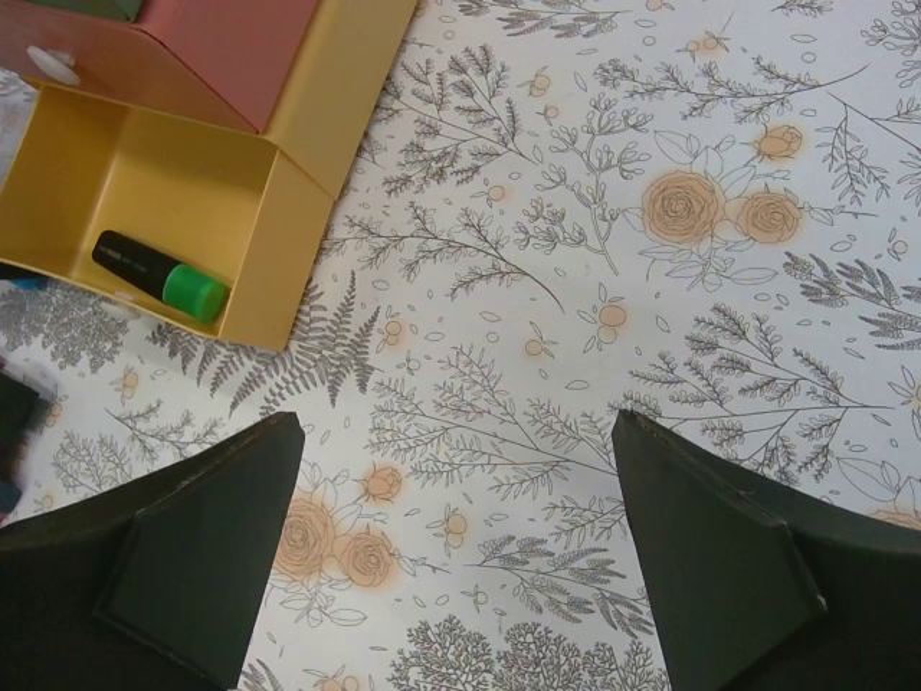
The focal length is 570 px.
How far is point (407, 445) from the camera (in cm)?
29.9
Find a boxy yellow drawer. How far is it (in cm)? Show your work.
Position in the image: (216, 197)
Edge pixels: (15, 162), (311, 263)
Span in pixels = √((311 − 15)² + (263 − 162)²) = 313 px
True span ≈ 19.6 cm
Depth = focal length × true span / span in pixels = 570 × 19.6 / 313 = 35.7 cm
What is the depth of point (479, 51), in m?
0.332
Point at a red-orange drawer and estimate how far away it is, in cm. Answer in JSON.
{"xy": [209, 61], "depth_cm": 22.3}
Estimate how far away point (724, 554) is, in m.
0.087
